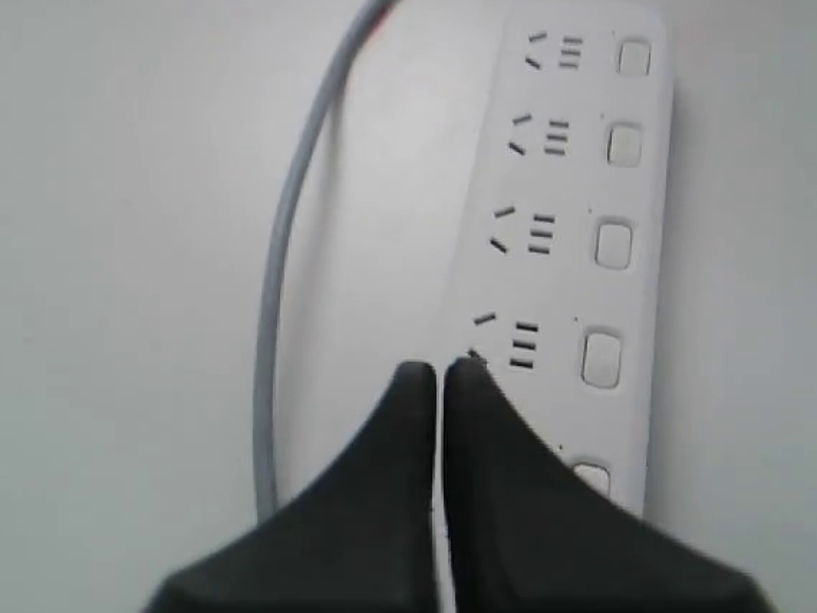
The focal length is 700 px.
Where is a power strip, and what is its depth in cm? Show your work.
Position in the image: (549, 303)
Opposite edges: (457, 245), (658, 260)
Size in the image = sqrt((658 - 457)^2 + (260 - 245)^2) = 202 px
True size: about 6.5 cm
Depth = focal length * true size / size in the image = 700 * 6.5 / 202 = 22.5 cm
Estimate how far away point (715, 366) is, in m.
0.24
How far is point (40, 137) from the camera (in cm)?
32.7
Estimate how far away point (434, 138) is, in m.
0.30
